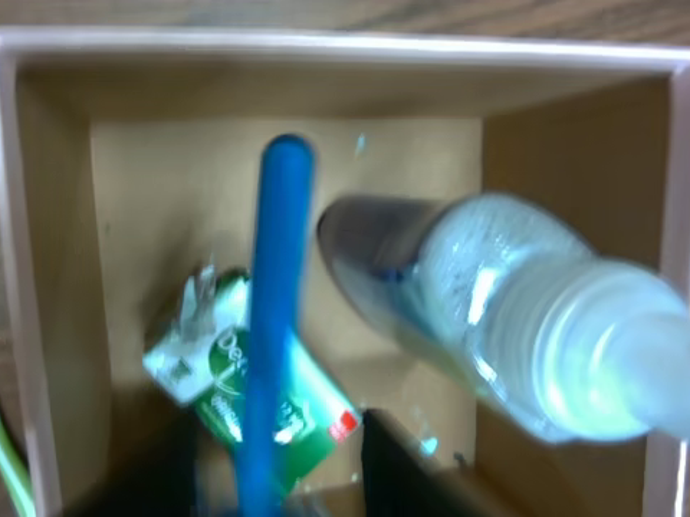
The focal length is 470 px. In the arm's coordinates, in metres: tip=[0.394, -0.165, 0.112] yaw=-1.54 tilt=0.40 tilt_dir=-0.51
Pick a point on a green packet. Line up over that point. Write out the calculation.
Green packet: at (196, 359)
Where the gripper would land: (231, 321)
Gap right in the image ~ -0.013 m
Gap up in the image ~ -0.015 m
Image right, in the arm's axes = (cos(yaw), sin(yaw)) = (cos(-1.54), sin(-1.54)) = (0.031, -1.000)
Image up, in the arm's axes = (-sin(yaw), cos(yaw)) = (1.000, 0.031)
Move = gap right * image right + gap up * image up = -0.013 * (0.031, -1.000) + (-0.015) * (1.000, 0.031) = (-0.015, 0.013) m
New position = tip + move = (0.394, -0.165) + (-0.015, 0.013) = (0.379, -0.152) m
Distance to move = sqrt((-0.015)**2 + 0.013**2) = 0.01985 m
Lined up already (within 0.02 m)? 0.01985 < 0.02, so yes
